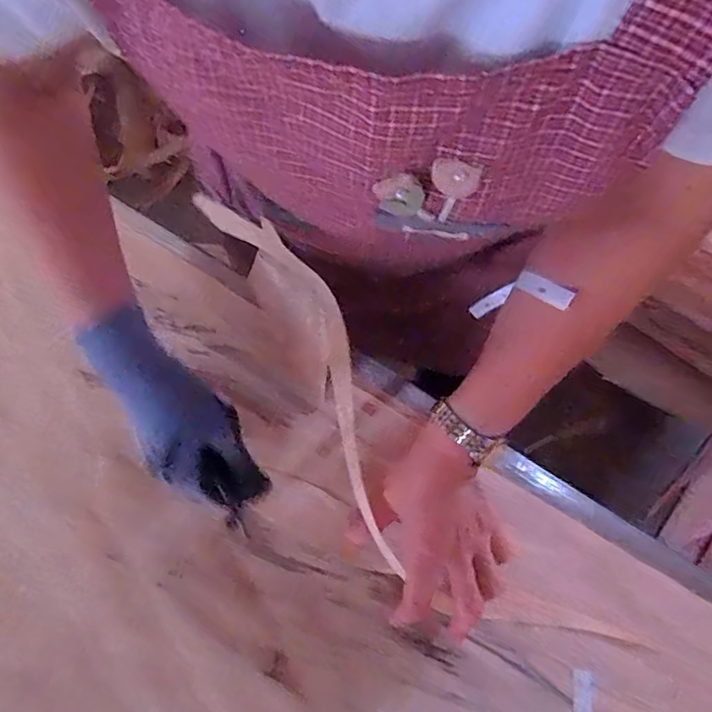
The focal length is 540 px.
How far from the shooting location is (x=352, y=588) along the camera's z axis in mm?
444

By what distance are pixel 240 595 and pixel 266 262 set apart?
0.305 m

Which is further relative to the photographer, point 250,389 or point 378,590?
point 250,389

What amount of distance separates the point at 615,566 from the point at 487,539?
0.143m

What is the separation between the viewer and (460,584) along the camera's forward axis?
0.418 meters

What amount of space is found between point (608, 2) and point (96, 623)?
20.30 inches

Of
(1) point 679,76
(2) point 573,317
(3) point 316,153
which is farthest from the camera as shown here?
(2) point 573,317

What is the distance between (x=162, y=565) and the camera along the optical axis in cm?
44.8

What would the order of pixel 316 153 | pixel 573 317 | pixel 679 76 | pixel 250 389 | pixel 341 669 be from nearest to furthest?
pixel 679 76 < pixel 316 153 < pixel 573 317 < pixel 341 669 < pixel 250 389

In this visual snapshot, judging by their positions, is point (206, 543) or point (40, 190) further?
point (206, 543)

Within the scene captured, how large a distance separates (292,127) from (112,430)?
346mm

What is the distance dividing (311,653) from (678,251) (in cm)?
39.4

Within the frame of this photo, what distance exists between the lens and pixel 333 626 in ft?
1.447

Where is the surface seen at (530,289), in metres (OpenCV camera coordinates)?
(0.115, -0.044, 0.375)

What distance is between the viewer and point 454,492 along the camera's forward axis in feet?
1.361

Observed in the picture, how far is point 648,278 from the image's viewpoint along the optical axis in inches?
13.87

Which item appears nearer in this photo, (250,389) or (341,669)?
(341,669)

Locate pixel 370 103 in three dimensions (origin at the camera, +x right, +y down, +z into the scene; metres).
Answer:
(0.005, -0.096, 0.211)

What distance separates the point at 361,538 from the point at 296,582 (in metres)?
0.064

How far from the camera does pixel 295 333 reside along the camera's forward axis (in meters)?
0.520

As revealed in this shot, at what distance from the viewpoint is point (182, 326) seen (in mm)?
519

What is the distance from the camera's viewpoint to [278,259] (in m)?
0.529

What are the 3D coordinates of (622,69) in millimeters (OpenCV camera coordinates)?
(91, -99, 197)
